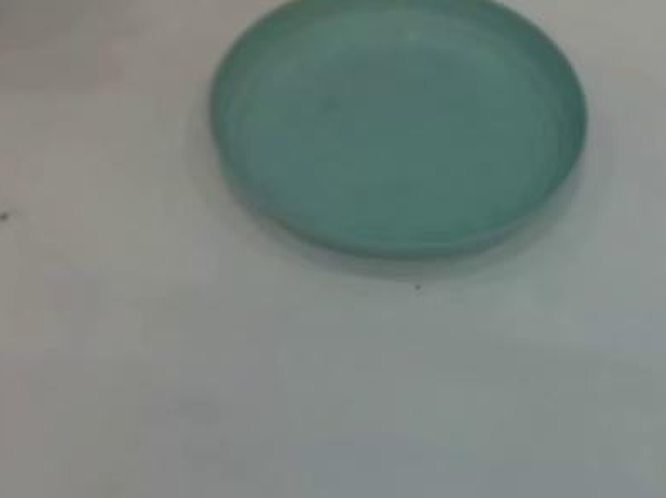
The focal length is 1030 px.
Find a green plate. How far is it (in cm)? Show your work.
Pixel: (399, 119)
Edges: (212, 123), (585, 123)
Size in pixels = 585 - 212 = 373 px
Real size ~ 20.3 cm
Depth = focal length * real size / size in pixels = 1030 * 20.3 / 373 = 56.1 cm
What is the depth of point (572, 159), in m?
0.558
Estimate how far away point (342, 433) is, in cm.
48.2
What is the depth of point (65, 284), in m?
0.512
